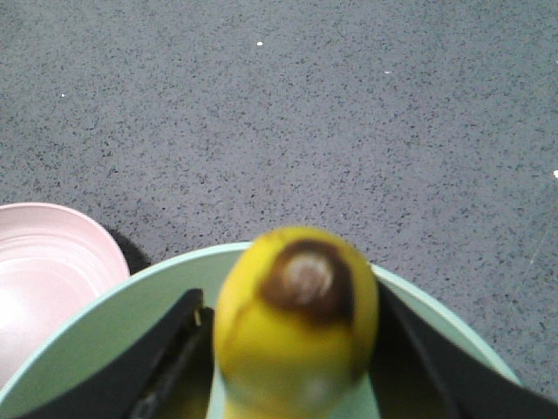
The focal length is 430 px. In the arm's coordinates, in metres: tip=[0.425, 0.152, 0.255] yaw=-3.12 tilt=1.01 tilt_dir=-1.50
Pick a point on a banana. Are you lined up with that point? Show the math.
Banana: pixel (295, 331)
Spot straight below the gripper: (287, 317)
Gap right in the picture ≈ 0.004 m
Gap up in the picture ≈ -0.015 m
Picture right, in the arm's axes = (cos(yaw), sin(yaw)) = (cos(-3.12), sin(-3.12)) = (-1.000, -0.022)
Picture up, in the arm's axes = (-sin(yaw), cos(yaw)) = (0.022, -1.000)
Move = gap right × picture right + gap up × picture up = 0.004 × (-1.000, -0.022) + (-0.015) × (0.022, -1.000) = (-0.004, 0.015) m
Goal = tip + move = (0.425, 0.152) + (-0.004, 0.015) = (0.421, 0.167) m
Distance to move = √((-0.004)² + 0.015²) = 0.016 m
Lined up (within 0.02 m)? 0.016 < 0.02, so yes
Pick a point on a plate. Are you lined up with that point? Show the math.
Plate: pixel (61, 259)
Spot straight below the gripper: (287, 317)
Gap right in the picture ≈ -0.165 m
Gap up in the picture ≈ 0.103 m
Picture right, in the arm's axes = (cos(yaw), sin(yaw)) = (cos(-3.12), sin(-3.12)) = (-1.000, -0.022)
Picture up, in the arm's axes = (-sin(yaw), cos(yaw)) = (0.022, -1.000)
Move = gap right × picture right + gap up × picture up = -0.165 × (-1.000, -0.022) + 0.103 × (0.022, -1.000) = (0.167, -0.099) m
Goal = tip + move = (0.425, 0.152) + (0.167, -0.099) = (0.592, 0.053) m
Distance to move = √(0.167² + (-0.099)²) = 0.194 m
Lined up (within 0.02 m)? 0.194 ≥ 0.02, so no
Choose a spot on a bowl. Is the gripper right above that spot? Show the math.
Bowl: pixel (107, 326)
Spot straight below the gripper: (287, 317)
Gap right in the picture ≈ -0.080 m
Gap up in the picture ≈ 0.022 m, after correcting for the viewing angle (in raw pixels, the point is below the landing spot)
Picture right, in the arm's axes = (cos(yaw), sin(yaw)) = (cos(-3.12), sin(-3.12)) = (-1.000, -0.022)
Picture up, in the arm's axes = (-sin(yaw), cos(yaw)) = (0.022, -1.000)
Move = gap right × picture right + gap up × picture up = -0.080 × (-1.000, -0.022) + 0.022 × (0.022, -1.000) = (0.080, -0.020) m
Goal = tip + move = (0.425, 0.152) + (0.080, -0.020) = (0.505, 0.132) m
Distance to move = √(0.080² + (-0.020)²) = 0.082 m
Lined up (within 0.02 m)? 0.082 ≥ 0.02, so no
